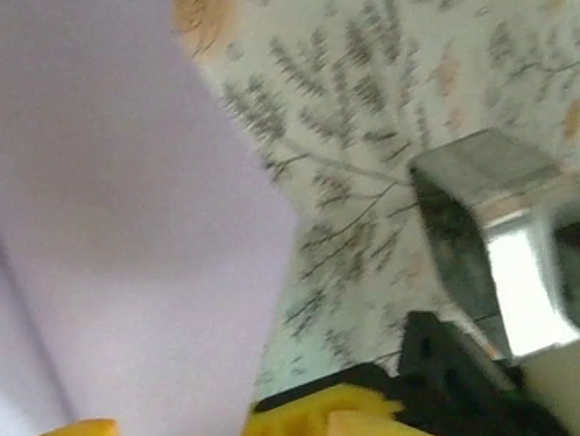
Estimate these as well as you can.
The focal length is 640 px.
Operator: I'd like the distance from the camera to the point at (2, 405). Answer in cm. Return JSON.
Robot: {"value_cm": 12.4}
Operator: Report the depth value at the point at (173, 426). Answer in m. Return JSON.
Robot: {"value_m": 0.148}
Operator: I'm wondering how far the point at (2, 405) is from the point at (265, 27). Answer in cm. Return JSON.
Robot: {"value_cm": 10.6}
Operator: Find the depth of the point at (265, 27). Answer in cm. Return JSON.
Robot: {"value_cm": 15.9}
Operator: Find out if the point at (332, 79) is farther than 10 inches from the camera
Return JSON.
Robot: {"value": false}
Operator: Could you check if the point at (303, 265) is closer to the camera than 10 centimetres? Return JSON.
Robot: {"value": false}
